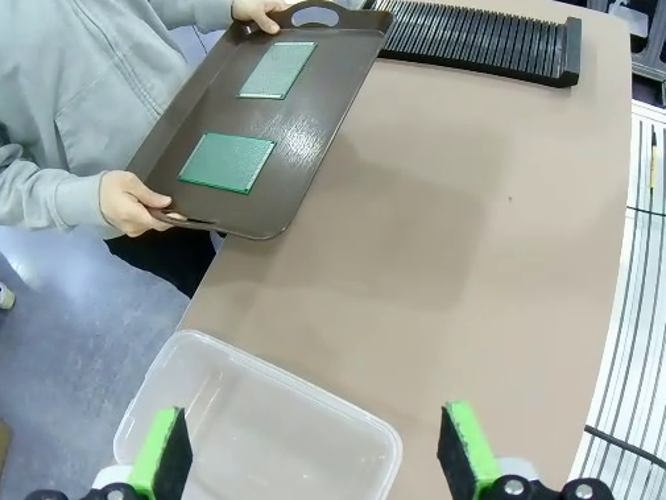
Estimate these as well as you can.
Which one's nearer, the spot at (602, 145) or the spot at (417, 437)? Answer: The spot at (417, 437).
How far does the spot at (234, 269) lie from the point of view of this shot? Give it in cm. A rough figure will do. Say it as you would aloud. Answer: Seventy-three centimetres.
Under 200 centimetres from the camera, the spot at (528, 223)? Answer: Yes.
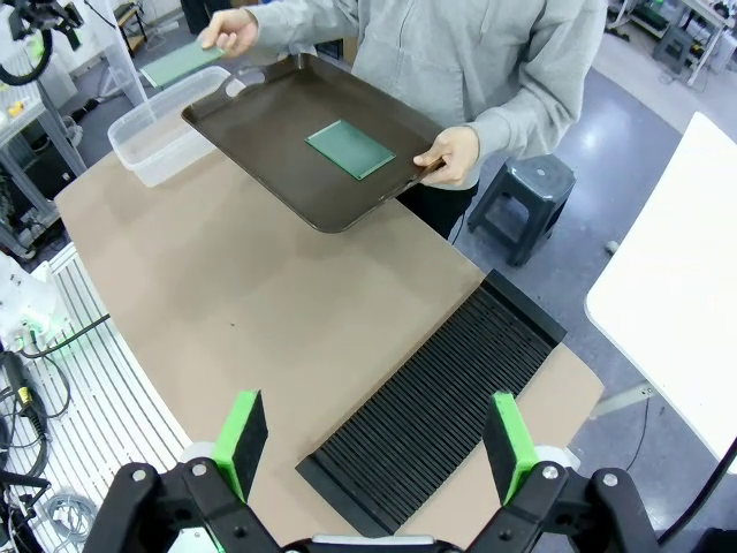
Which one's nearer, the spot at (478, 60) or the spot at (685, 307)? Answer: The spot at (478, 60).
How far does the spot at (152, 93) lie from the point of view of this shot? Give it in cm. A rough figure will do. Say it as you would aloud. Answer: Two hundred twenty-two centimetres.
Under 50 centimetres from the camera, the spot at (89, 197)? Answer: No.
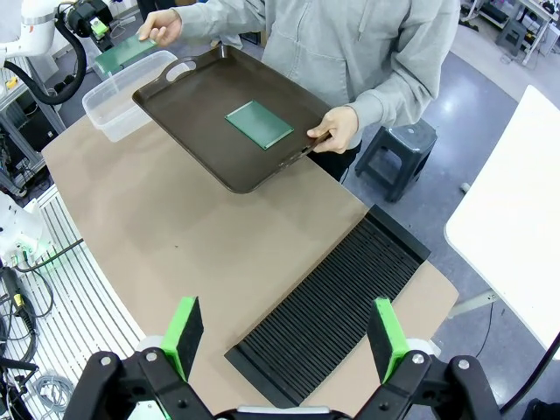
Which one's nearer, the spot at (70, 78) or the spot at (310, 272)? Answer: The spot at (310, 272).
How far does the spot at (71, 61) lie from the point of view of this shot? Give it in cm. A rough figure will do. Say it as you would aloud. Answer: Two hundred twenty-nine centimetres.
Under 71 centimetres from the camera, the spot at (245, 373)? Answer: Yes.
